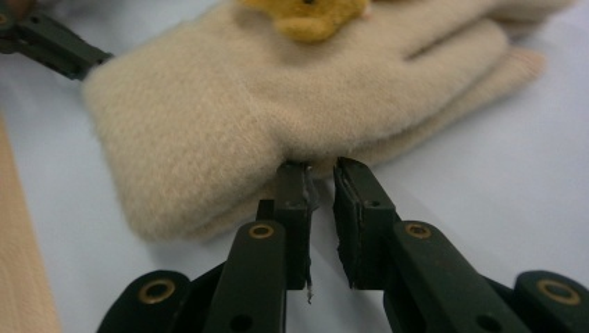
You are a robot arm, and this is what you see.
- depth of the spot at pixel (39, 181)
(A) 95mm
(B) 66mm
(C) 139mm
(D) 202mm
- C
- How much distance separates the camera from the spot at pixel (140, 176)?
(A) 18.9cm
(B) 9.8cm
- B
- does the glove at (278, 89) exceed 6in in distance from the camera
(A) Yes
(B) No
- B
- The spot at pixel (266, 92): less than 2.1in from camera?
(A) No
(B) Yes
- A
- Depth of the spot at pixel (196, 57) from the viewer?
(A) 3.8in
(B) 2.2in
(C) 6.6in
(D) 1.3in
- A
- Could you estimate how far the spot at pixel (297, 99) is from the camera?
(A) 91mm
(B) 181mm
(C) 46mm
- A
